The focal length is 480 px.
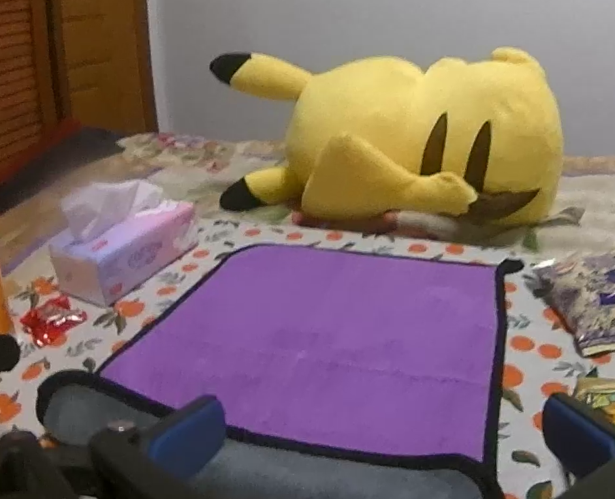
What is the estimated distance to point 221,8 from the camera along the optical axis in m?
1.749

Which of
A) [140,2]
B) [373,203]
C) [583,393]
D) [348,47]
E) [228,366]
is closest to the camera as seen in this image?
[583,393]

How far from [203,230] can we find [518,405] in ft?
1.489

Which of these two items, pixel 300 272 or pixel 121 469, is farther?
pixel 300 272

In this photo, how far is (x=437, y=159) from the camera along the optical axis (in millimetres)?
590

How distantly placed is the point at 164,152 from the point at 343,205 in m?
0.556

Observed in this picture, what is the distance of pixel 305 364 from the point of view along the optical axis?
356mm

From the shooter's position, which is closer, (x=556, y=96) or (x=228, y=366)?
(x=228, y=366)

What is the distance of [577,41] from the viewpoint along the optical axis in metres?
1.311

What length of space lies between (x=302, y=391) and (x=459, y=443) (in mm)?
115

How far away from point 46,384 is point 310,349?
0.666ft

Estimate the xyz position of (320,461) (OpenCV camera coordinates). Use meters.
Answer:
(0.005, 0.121, 0.259)

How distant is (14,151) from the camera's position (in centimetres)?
86.9

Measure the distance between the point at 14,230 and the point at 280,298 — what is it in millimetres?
504

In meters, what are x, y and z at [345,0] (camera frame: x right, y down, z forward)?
(0.104, -0.892, 1.568)

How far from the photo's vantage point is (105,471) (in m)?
0.077

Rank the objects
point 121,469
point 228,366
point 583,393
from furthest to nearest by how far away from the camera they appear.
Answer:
1. point 228,366
2. point 583,393
3. point 121,469

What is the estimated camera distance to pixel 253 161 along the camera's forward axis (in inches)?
38.19

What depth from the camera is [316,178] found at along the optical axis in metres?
0.596

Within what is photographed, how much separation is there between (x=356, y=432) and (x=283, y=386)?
2.70 inches

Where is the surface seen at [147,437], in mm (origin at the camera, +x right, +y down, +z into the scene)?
(-35, 39, 94)

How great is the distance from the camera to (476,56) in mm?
1478

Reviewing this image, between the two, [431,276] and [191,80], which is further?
[191,80]
